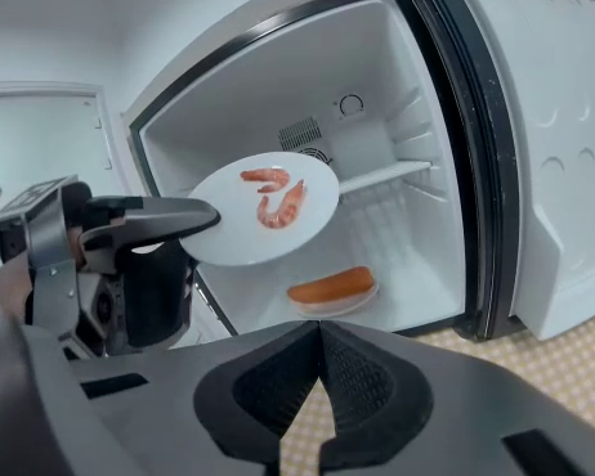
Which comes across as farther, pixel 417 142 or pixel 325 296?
pixel 325 296

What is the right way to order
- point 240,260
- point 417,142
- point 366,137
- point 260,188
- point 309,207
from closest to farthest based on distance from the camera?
point 240,260 → point 309,207 → point 260,188 → point 417,142 → point 366,137

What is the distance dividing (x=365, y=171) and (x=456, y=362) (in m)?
0.37

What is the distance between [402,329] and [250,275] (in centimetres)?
29.9

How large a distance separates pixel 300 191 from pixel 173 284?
0.13 metres

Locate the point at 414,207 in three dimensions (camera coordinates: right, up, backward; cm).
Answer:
(21.3, 5.5, -31.6)

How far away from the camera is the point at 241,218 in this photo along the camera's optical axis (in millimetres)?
161

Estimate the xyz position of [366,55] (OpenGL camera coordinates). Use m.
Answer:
(0.091, 0.259, -0.200)

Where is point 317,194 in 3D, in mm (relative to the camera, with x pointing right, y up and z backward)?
(17, 37, -161)

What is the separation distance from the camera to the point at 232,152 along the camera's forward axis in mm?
413

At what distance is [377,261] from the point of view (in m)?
0.41

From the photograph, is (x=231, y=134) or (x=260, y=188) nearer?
(x=260, y=188)

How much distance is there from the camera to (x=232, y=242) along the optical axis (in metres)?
0.15

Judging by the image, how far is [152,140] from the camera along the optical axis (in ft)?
0.81

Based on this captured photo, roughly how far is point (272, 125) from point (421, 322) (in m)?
0.46

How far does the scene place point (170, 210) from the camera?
5.22 inches

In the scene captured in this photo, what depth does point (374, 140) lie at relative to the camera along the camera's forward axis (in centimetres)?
33.7

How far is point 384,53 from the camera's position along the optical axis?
0.562 ft

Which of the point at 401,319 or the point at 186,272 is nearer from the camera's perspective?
the point at 186,272

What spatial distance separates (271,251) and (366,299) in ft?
0.82

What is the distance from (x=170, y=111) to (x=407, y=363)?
13.63 inches

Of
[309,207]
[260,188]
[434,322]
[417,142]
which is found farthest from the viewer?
[434,322]

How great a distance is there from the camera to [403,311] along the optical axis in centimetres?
27.3
